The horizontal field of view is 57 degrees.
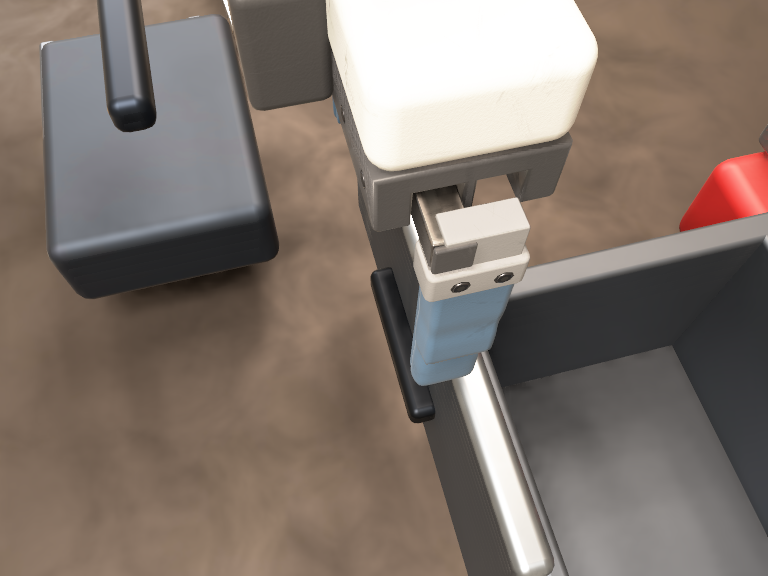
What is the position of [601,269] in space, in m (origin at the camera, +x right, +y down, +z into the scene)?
(0.106, -0.009, 0.342)

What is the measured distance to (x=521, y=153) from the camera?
0.156 m

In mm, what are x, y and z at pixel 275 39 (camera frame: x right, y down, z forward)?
(-25, -57, 161)

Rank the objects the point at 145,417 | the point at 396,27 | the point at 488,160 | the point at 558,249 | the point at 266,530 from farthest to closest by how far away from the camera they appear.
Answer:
the point at 558,249, the point at 145,417, the point at 266,530, the point at 488,160, the point at 396,27

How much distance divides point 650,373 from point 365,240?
21.2 centimetres

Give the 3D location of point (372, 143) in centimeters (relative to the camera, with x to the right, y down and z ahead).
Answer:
(-0.2, -2.9, 14.3)

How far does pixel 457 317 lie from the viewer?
187 millimetres

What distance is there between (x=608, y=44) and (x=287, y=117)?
0.920 feet

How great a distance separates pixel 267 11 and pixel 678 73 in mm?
521

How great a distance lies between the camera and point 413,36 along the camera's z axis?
0.133m

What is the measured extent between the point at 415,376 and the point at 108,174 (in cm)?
27.2

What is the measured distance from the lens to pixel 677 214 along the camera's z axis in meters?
0.516

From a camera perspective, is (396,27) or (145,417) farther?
(145,417)

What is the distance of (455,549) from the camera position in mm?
403

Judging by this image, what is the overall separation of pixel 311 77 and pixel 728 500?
374 mm

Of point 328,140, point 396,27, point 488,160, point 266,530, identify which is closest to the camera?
point 396,27

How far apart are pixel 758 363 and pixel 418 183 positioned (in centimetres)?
30.1

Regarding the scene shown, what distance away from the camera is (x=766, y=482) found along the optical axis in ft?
1.293

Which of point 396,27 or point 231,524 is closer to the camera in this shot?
point 396,27

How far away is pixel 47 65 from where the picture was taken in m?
0.463

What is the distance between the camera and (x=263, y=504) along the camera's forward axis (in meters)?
0.415

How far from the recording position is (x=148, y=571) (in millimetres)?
397
